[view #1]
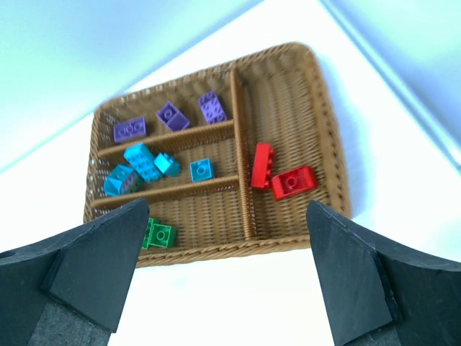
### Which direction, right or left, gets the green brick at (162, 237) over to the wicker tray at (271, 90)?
Right

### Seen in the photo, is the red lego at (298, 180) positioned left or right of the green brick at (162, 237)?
Right

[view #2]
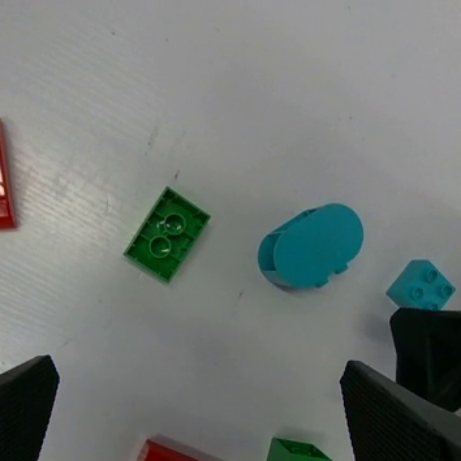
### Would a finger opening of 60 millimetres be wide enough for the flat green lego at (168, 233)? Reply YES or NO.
YES

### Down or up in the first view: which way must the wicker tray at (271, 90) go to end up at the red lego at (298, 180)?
Down

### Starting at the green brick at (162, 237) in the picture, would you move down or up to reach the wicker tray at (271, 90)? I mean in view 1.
Up

